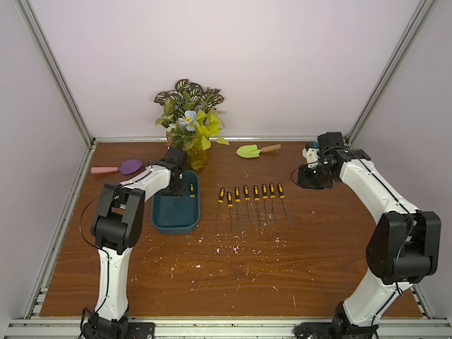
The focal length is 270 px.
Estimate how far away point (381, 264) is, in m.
0.49
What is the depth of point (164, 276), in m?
0.86
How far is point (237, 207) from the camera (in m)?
1.01
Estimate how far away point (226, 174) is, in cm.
113.0
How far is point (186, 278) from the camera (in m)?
0.86
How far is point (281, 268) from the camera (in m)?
0.87
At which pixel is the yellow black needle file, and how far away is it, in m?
(222, 190), 1.051 m
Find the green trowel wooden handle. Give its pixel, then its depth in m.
(251, 150), 1.190 m
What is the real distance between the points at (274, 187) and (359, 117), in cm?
48.8
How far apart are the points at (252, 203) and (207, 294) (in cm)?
36.0
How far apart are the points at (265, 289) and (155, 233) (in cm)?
39.6
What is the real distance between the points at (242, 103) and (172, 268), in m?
0.67
